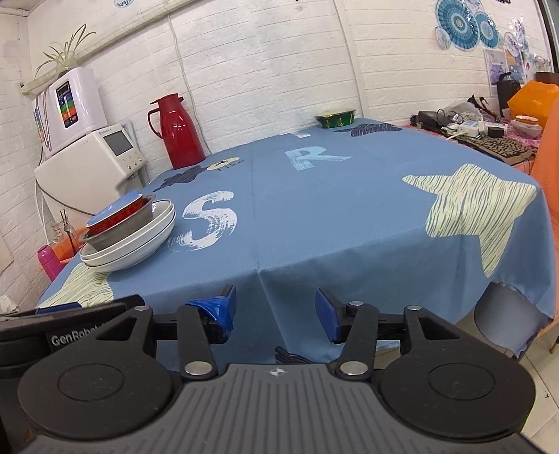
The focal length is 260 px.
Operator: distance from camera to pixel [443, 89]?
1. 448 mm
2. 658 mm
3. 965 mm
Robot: 3
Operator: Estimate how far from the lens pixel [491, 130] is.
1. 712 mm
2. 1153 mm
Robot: 1
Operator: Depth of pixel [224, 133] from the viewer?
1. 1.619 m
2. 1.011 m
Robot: 2
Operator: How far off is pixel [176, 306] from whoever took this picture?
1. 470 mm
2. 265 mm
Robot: 2
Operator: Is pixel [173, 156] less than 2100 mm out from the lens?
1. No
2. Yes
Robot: 2
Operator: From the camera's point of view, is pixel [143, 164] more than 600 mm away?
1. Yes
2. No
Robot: 1
